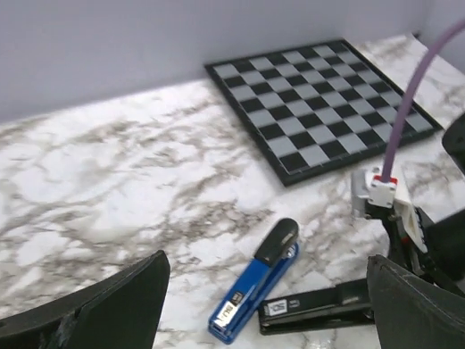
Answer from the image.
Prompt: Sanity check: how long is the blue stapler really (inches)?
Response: 6.0in

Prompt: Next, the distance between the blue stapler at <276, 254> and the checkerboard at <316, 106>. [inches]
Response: 12.6in

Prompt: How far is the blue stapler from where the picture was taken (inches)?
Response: 15.2in

